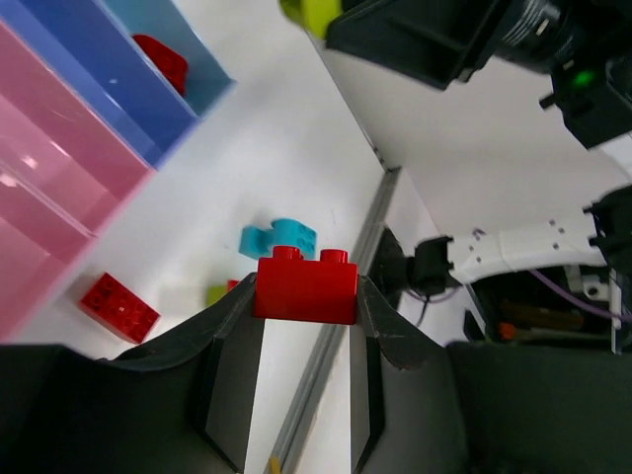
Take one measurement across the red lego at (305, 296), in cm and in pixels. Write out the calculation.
Real span ~ 1.9 cm
Edges: (304, 320), (308, 260)
Span in the image = sqrt((308 - 304)**2 + (320 - 260)**2) = 60 px
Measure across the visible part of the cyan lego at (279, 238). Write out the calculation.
Real span ~ 9.0 cm
Edges: (241, 238), (316, 238)
Span in the image = 316 - 241 = 75 px
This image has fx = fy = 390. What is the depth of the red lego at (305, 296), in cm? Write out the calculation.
Depth = focal length * real span / span in the image = 390 * 1.9 / 60 = 12.3 cm
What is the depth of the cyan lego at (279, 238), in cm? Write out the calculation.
Depth = focal length * real span / span in the image = 390 * 9.0 / 75 = 46.8 cm
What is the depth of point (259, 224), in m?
0.498
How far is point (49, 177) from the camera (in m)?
0.315
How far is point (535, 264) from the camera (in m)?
0.529
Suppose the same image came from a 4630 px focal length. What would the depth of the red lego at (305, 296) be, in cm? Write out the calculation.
Depth = focal length * real span / span in the image = 4630 * 1.9 / 60 = 146.6 cm
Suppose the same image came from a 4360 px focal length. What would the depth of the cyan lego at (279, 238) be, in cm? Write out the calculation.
Depth = focal length * real span / span in the image = 4360 * 9.0 / 75 = 523.2 cm
